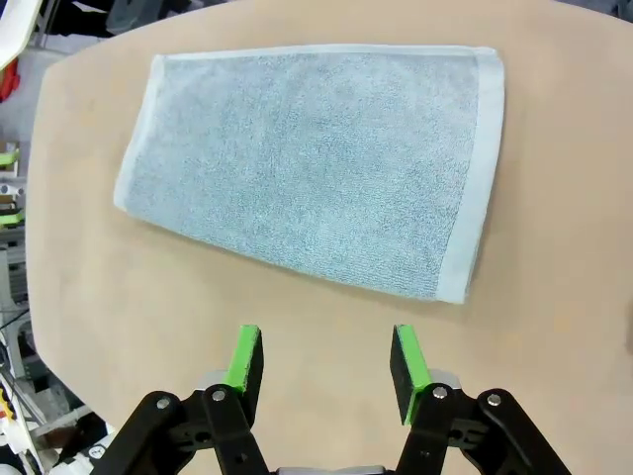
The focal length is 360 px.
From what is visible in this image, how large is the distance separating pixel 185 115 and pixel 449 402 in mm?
343

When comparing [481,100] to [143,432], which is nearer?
[143,432]

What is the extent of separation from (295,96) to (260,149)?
55 millimetres

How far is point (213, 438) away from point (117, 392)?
0.50 meters

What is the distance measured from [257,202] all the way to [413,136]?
142 millimetres

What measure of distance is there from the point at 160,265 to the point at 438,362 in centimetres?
29.9

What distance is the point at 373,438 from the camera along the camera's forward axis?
11.35 inches

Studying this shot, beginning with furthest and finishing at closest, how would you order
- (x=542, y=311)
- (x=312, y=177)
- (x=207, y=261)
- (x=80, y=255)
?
(x=80, y=255) > (x=207, y=261) > (x=312, y=177) > (x=542, y=311)

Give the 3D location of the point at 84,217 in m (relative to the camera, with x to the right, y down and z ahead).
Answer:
(-0.334, -0.042, 0.436)

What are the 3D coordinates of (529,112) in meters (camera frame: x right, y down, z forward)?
(0.147, -0.093, 0.207)

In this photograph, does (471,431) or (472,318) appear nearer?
(471,431)

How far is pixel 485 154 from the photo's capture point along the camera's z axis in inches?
8.84

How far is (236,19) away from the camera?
0.29m

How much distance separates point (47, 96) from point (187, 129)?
419 millimetres

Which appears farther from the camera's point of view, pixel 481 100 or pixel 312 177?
pixel 312 177

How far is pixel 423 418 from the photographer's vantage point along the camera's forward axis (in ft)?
0.31

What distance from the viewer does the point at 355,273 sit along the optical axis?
27.6 cm

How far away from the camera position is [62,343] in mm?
531

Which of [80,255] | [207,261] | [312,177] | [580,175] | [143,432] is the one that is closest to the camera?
[143,432]

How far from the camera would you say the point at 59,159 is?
0.46 metres

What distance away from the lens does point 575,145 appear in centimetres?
19.6

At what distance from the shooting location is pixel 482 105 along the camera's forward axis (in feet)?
0.72

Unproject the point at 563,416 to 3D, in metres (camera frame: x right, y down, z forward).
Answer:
(0.196, 0.136, 0.215)
